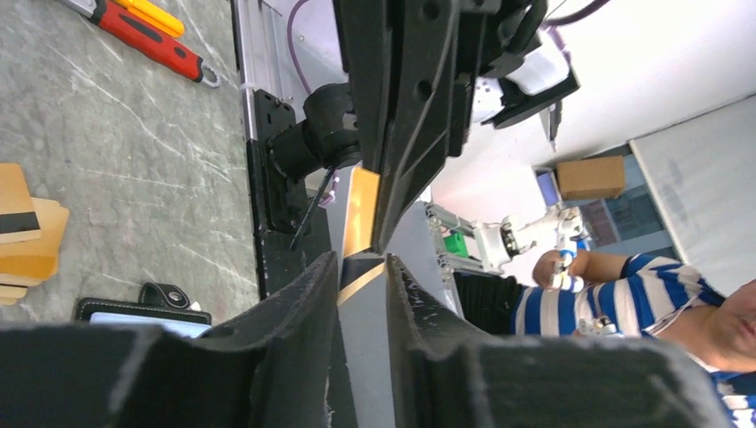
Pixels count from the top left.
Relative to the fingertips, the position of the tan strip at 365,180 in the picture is higher.
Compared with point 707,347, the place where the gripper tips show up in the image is higher.
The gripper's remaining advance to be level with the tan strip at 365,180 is 5 cm.
